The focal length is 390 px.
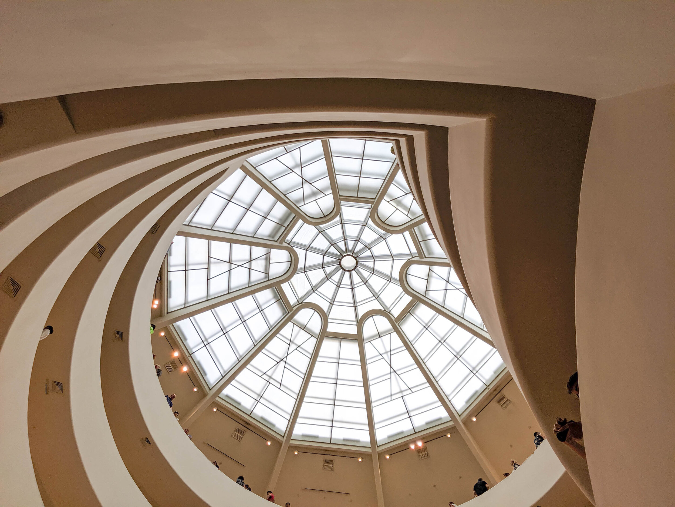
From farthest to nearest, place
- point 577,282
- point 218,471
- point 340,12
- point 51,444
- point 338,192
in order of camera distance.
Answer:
point 338,192
point 218,471
point 51,444
point 577,282
point 340,12

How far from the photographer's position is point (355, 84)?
4.64 m

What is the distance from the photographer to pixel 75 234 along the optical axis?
23.8 ft

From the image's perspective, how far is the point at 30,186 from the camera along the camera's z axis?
4.92m

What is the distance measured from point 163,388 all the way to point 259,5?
1921 cm

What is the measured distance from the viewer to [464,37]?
2492 mm

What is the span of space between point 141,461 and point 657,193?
53.1 feet

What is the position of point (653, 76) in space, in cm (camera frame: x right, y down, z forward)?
(183, -102, 223)

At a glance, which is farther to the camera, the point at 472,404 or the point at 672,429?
the point at 472,404

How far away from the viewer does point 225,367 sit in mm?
20203

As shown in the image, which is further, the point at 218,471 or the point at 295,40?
the point at 218,471

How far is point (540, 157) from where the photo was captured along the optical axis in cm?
518

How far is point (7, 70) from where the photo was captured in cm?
237

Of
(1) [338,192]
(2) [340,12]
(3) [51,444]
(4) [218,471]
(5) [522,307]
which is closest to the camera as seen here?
(2) [340,12]

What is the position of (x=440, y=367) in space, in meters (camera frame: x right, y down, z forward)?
(5.54, 6.10, 20.80)

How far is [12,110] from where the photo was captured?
11.5ft

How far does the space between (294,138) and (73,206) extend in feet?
13.3

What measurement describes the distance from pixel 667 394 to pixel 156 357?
19036mm

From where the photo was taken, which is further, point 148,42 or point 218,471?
point 218,471

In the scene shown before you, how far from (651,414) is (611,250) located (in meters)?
1.25

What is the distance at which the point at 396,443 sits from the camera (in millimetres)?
20391

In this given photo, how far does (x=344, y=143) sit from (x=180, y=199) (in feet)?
25.9

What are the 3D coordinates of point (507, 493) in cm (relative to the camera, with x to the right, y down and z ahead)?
(656, 925, 1491)
